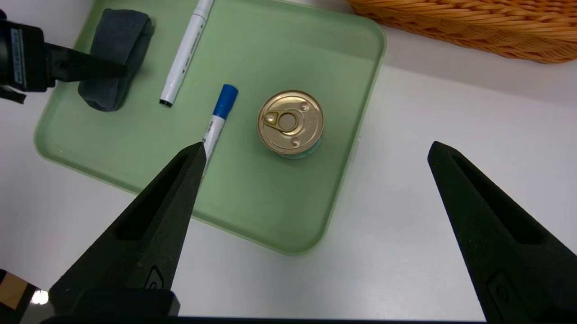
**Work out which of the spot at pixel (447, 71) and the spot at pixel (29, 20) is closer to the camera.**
the spot at pixel (447, 71)

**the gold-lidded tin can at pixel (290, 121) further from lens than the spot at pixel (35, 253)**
no

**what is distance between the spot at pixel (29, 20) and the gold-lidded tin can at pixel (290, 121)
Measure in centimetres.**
42.4 centimetres

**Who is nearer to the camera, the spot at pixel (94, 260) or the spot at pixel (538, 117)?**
the spot at pixel (94, 260)

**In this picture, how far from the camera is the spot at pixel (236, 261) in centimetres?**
30.7 centimetres

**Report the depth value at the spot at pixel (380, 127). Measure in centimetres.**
30.9 centimetres

